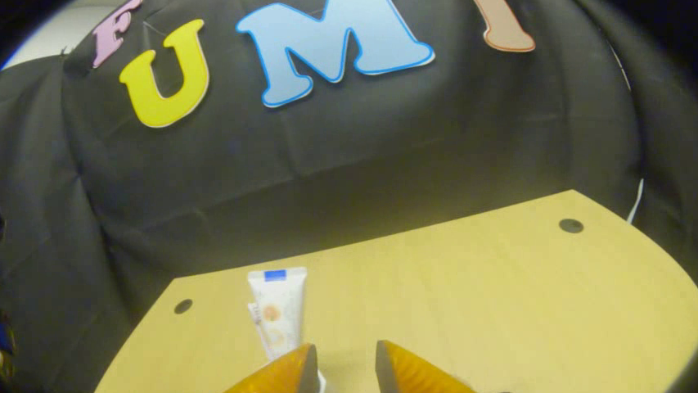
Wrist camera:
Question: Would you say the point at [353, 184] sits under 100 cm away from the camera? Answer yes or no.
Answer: yes

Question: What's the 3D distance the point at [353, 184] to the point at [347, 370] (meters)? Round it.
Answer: The distance is about 0.39 m.

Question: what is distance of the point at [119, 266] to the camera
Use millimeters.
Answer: It's 576 mm away.

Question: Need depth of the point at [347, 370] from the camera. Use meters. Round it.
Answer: 0.25 m, roughly.

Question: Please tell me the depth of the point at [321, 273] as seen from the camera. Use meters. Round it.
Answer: It's 0.47 m away.

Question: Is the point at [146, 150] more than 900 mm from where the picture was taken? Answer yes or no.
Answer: no

